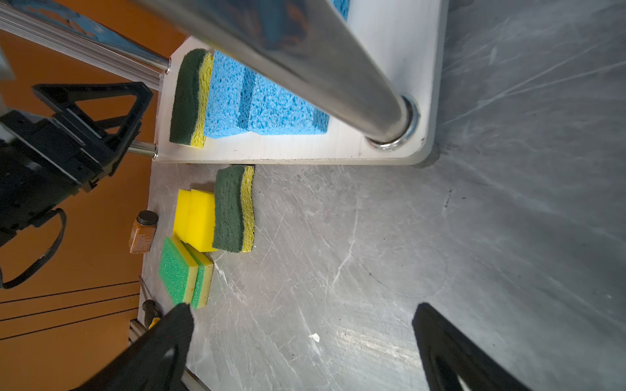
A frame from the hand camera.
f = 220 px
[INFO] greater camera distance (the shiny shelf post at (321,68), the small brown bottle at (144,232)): The small brown bottle.
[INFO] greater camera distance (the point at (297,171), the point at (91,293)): The point at (91,293).
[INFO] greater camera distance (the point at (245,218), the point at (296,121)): The point at (245,218).
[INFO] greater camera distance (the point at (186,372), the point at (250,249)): The point at (186,372).
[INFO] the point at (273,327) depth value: 10.2 in.
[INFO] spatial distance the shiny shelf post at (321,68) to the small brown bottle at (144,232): 26.0 in.
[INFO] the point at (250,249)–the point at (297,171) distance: 4.9 in.
